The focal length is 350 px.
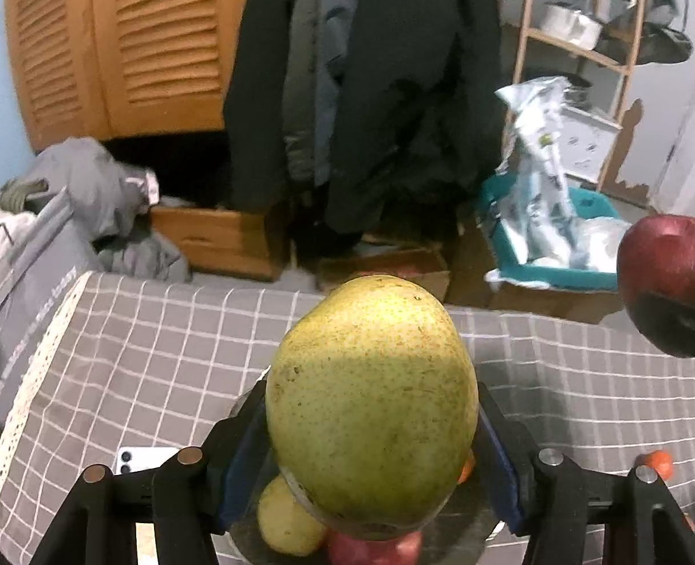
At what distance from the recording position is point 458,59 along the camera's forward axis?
461mm

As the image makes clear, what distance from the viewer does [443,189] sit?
24.58 inches

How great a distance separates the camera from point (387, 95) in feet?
1.413

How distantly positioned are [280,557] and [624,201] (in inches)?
84.02

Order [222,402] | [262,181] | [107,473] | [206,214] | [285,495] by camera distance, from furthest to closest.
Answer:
[206,214]
[262,181]
[222,402]
[285,495]
[107,473]

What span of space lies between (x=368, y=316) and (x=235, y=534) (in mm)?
241

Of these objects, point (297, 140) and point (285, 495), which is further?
point (297, 140)

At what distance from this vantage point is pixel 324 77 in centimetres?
45.5

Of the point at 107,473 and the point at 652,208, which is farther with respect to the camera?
the point at 652,208

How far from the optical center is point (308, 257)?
90.2cm

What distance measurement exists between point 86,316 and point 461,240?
700 millimetres

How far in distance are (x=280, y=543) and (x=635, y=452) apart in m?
0.400

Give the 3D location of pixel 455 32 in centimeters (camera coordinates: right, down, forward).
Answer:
(16.0, -39.0, 42.4)

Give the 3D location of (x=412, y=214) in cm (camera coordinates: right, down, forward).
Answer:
(17.9, -19.0, 95.5)

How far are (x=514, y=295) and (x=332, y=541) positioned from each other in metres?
0.485

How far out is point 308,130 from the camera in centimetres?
51.9

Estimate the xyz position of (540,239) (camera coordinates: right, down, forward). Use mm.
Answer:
(347, -80, 563)

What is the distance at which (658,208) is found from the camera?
1368mm

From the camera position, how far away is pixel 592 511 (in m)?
0.053

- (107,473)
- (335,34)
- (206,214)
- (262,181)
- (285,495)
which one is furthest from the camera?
(206,214)

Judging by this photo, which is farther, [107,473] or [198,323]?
[198,323]

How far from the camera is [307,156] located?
1.815ft

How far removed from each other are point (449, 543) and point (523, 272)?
0.420 meters
